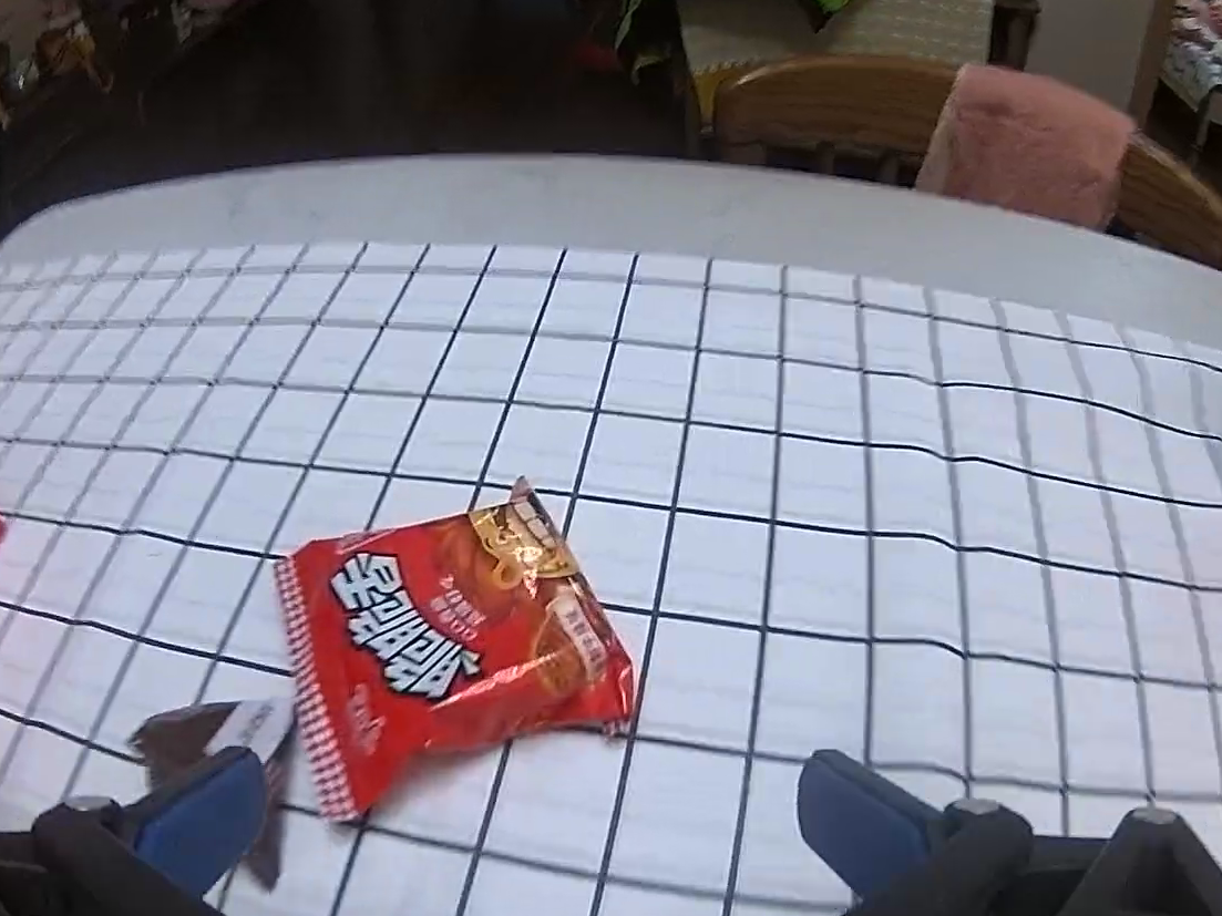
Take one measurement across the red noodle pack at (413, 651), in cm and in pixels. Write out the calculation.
Actual size ≈ 9.9 cm
Opposite edges: (296, 692), (592, 591)
Apparent size = √((592 - 296)² + (692 - 591)²) = 313 px
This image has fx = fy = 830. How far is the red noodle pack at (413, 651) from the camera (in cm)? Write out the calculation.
Distance = focal length · actual size / apparent size = 830 · 9.9 / 313 = 26.3 cm
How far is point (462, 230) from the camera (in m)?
0.431
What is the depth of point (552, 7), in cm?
267.7
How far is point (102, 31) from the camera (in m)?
2.173
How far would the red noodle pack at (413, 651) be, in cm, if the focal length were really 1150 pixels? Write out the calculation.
Distance = focal length · actual size / apparent size = 1150 · 9.9 / 313 = 36.4 cm
